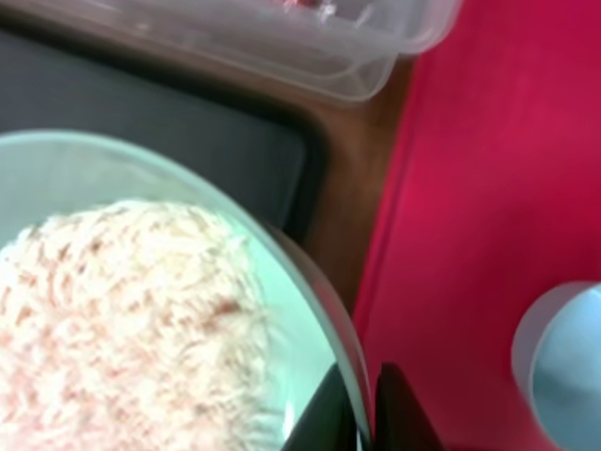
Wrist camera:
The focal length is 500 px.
> distance from camera to the surface at [108, 51]?
~0.289 metres
> Let me know the depth of the surface at [349, 252].
~0.324 metres
> Which object, the surface at [277, 47] or the surface at [150, 243], has more distance to the camera?
the surface at [277, 47]
> Give me the range from the camera to the surface at [570, 42].
~0.317 metres
> Camera distance of the surface at [162, 88]?
~0.298 metres
